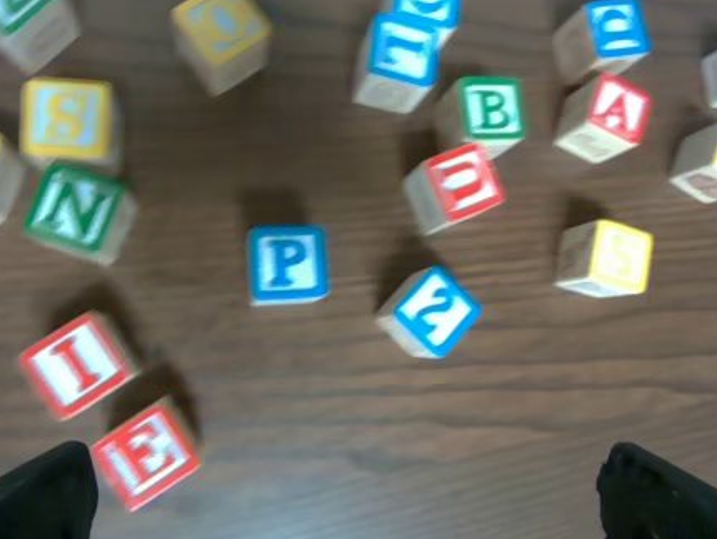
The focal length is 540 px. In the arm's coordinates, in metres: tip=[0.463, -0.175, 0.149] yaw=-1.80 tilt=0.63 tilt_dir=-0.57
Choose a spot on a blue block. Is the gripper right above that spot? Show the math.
Blue block: at (289, 247)
Where the gripper would land: (259, 405)
Offset right in the image ≈ 0.008 m
Offset up in the image ≈ 0.064 m
Image right, in the arm's axes = (cos(yaw), sin(yaw)) = (cos(-1.80), sin(-1.80)) = (-0.227, -0.974)
Image up, in the arm's axes = (-sin(yaw), cos(yaw)) = (0.974, -0.227)
Move = offset right × image right + offset up × image up = 0.008 × (-0.227, -0.974) + 0.064 × (0.974, -0.227) = (0.061, -0.022) m
Target = tip + move = (0.463, -0.175) + (0.061, -0.022) = (0.524, -0.197) m
Length of the move = √(0.061² + (-0.022)²) = 0.065 m
Lined up (within 0.02 m)? 0.065 ≥ 0.02, so no
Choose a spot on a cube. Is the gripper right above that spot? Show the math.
Cube: at (429, 314)
Where the gripper would land: (259, 405)
Offset right in the image ≈ 0.068 m
Offset up in the image ≈ 0.039 m
Image right, in the arm's axes = (cos(yaw), sin(yaw)) = (cos(-1.80), sin(-1.80)) = (-0.227, -0.974)
Image up, in the arm's axes = (-sin(yaw), cos(yaw)) = (0.974, -0.227)
Move = offset right × image right + offset up × image up = 0.068 × (-0.227, -0.974) + 0.039 × (0.974, -0.227) = (0.023, -0.075) m
Target = tip + move = (0.463, -0.175) + (0.023, -0.075) = (0.486, -0.250) m
Length of the move = √(0.023² + (-0.075)²) = 0.078 m
Lined up (within 0.02 m)? 0.078 ≥ 0.02, so no
